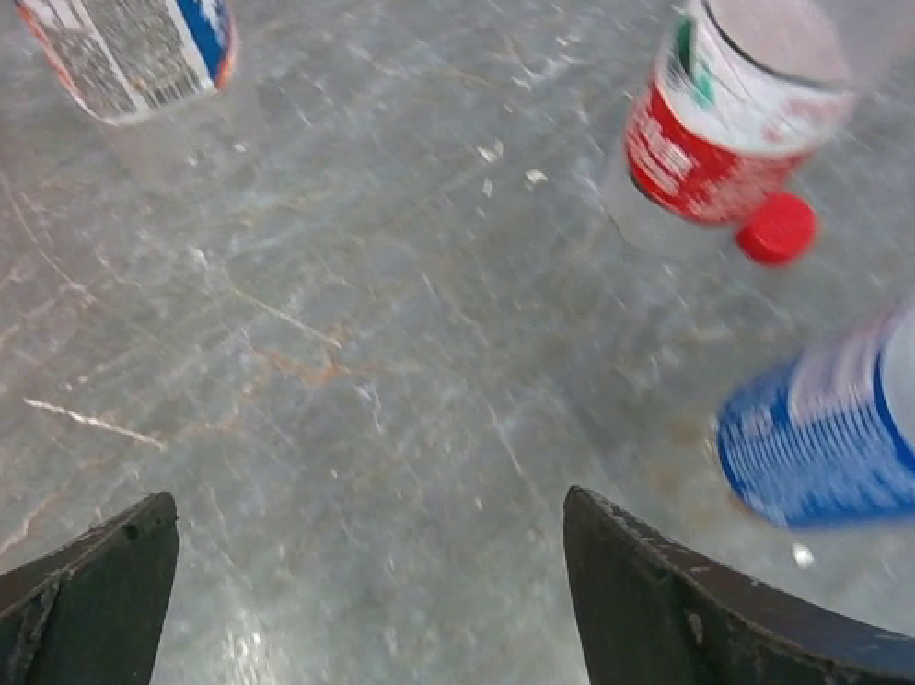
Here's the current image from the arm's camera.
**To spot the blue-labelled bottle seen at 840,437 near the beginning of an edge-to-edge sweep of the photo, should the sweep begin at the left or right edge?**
right

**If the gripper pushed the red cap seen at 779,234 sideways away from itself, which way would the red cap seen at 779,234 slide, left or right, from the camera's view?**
right

